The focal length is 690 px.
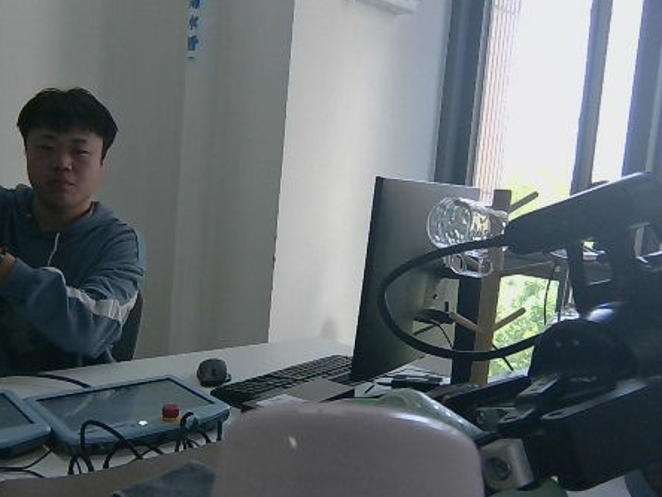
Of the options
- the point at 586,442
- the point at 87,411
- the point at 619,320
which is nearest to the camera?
the point at 586,442

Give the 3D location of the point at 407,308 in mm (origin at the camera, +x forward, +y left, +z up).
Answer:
(1196, -131, -102)

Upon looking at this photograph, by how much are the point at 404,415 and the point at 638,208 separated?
269mm

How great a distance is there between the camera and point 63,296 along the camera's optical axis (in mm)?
1270

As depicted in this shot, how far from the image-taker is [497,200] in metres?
0.949

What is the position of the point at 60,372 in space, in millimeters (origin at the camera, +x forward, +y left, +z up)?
(1377, 553, -253)

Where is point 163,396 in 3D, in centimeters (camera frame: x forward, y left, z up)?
(124.6, 30.7, -27.0)

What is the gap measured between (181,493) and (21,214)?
0.998 metres

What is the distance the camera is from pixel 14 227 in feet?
4.805

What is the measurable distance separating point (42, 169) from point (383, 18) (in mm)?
1697

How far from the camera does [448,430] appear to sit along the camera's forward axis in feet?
0.446

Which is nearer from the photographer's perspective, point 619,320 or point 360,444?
point 360,444

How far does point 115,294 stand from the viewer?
1.390 m

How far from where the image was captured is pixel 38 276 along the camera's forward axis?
1.243 meters

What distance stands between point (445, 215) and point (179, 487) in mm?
504

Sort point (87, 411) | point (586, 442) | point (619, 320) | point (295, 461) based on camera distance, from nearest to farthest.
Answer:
point (295, 461)
point (586, 442)
point (619, 320)
point (87, 411)

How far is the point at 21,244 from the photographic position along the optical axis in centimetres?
145.8

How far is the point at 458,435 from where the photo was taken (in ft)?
0.447

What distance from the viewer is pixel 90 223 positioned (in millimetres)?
1461

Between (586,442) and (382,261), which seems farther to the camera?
(382,261)

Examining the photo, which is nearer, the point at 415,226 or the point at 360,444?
the point at 360,444
